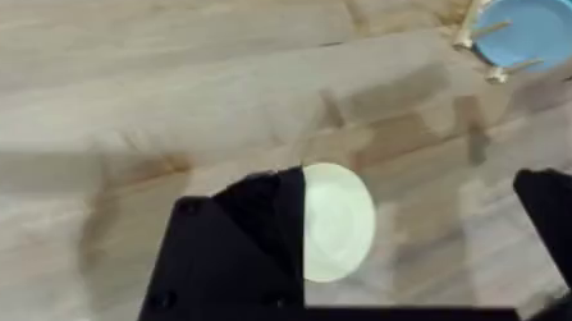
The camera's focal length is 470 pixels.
[request] How much farther from the viewer is point x=515, y=280 than point x=100, y=142 in centimetres? Reply in plain English.
[reply] Depth-wise, point x=515, y=280 exceeds point x=100, y=142 by 19.1 centimeters.
[request] The plate at x=338, y=220 and point x=165, y=166: which of them is farther from the lens? Reply in plain English.
[reply] Out of the plate at x=338, y=220 and point x=165, y=166, the one further from the camera is the plate at x=338, y=220.
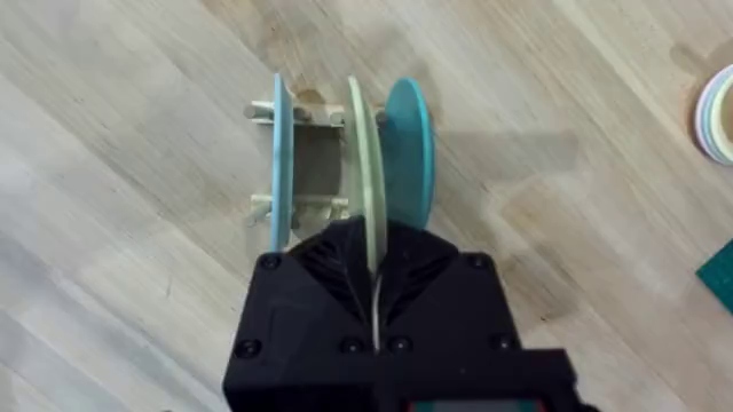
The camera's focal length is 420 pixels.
[request] How much farther from the viewer is point x=195, y=295 than the teal plate at x=409, y=144 in centimetres? Reply in plain English.
[reply] Depth-wise, point x=195, y=295 exceeds the teal plate at x=409, y=144 by 11.0 centimeters.
[request] The light blue plate at x=278, y=160 and point x=701, y=244: which of them is farther from the lens? Reply in plain English.
[reply] Out of the light blue plate at x=278, y=160 and point x=701, y=244, the one further from the camera is point x=701, y=244.
